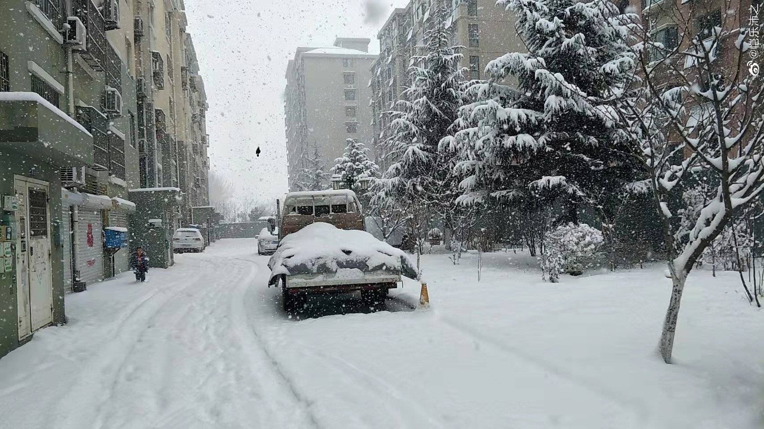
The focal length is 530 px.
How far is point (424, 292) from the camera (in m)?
8.58
